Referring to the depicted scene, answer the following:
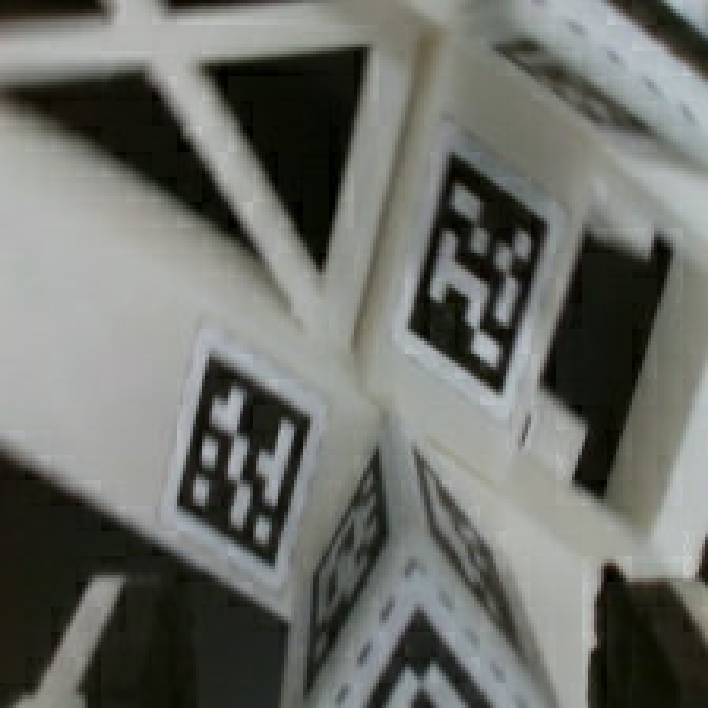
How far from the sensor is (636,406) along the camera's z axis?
0.667ft

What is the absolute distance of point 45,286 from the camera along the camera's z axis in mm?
93

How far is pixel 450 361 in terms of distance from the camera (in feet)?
0.32

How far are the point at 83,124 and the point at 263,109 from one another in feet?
0.21

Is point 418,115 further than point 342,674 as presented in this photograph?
Yes

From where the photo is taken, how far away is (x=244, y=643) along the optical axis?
21.4cm

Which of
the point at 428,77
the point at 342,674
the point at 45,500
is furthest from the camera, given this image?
the point at 45,500

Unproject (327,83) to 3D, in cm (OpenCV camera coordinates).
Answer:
(-1.2, -5.4, 18.0)

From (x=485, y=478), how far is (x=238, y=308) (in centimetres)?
5.3

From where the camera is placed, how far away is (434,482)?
93 mm

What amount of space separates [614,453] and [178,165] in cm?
18.6

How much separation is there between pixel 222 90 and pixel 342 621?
13.6cm

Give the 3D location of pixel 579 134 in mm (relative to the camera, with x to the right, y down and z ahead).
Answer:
(41, -22, 92)

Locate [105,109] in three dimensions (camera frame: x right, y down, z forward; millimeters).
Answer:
(-90, -48, 179)

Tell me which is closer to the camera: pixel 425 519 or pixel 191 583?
pixel 425 519

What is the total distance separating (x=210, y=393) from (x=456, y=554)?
5.0 cm

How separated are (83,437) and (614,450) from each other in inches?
7.71

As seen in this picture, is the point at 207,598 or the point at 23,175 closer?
the point at 23,175

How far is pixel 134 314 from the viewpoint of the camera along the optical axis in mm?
94

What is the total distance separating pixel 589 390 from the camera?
8.06 inches

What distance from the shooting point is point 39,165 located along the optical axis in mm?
92

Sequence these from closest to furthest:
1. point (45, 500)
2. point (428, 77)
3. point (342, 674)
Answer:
1. point (342, 674)
2. point (428, 77)
3. point (45, 500)

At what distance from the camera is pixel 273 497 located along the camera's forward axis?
3.94 inches
